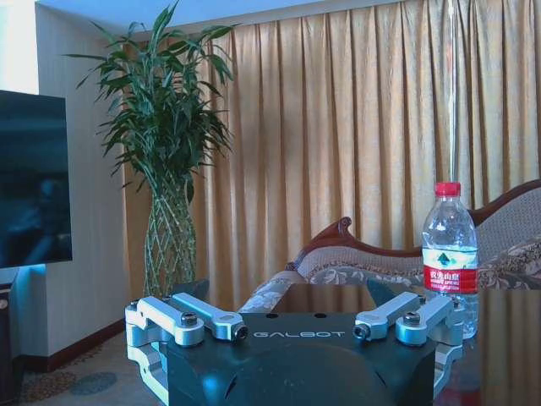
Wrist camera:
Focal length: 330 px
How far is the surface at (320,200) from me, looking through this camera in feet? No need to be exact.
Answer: 8
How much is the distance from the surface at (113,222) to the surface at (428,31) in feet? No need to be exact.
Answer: 9
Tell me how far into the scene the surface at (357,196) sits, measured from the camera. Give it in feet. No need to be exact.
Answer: 8
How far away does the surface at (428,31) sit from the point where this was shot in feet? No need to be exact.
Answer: 7
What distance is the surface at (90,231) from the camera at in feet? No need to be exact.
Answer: 8
